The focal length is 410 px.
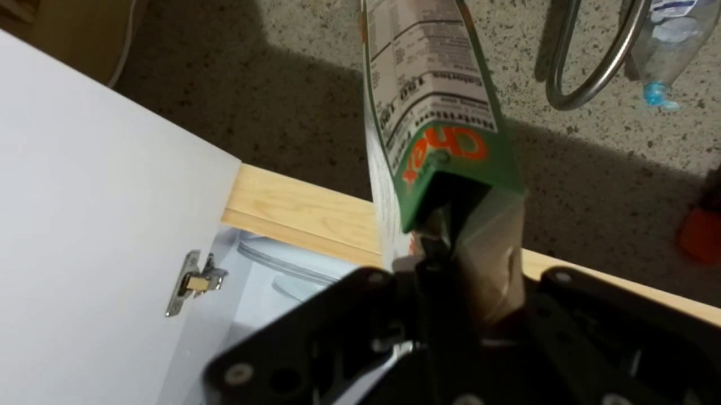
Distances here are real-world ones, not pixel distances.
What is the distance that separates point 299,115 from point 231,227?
0.320 meters

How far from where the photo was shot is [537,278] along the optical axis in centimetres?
43.6

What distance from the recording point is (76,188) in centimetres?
21.9

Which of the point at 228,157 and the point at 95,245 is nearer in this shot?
the point at 95,245

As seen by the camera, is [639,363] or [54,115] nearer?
[639,363]

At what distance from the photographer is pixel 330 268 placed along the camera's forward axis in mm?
445

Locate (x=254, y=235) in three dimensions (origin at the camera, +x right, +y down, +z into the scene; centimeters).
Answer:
(-12.6, 3.8, 48.0)

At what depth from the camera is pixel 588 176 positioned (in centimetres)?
74.3

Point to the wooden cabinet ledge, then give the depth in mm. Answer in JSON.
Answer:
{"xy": [305, 205], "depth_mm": 439}

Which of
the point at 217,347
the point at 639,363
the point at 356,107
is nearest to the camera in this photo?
the point at 639,363

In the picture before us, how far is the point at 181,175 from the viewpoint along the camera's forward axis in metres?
0.329

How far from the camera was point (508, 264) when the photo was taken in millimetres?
108

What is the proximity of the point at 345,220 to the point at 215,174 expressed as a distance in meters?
0.137

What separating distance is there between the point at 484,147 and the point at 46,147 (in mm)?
196

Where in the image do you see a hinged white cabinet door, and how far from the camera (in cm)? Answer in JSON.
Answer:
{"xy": [101, 225], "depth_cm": 24.8}

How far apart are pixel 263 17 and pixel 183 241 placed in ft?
1.739

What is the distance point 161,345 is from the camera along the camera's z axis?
397 mm

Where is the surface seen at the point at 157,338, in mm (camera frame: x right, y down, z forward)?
(-189, 125, 380)

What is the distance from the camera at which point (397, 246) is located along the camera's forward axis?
0.145 metres
